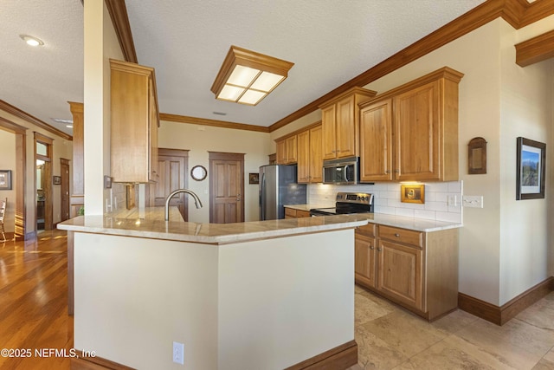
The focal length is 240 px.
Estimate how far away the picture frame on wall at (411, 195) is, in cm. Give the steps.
Endpoints: (400, 192), (425, 192)
Real size ≈ 28.7 cm
Size in the image = 425 - 400 = 25 px
Depth = focal length * real size / size in the image = 240 * 28.7 / 25 = 275.5 cm
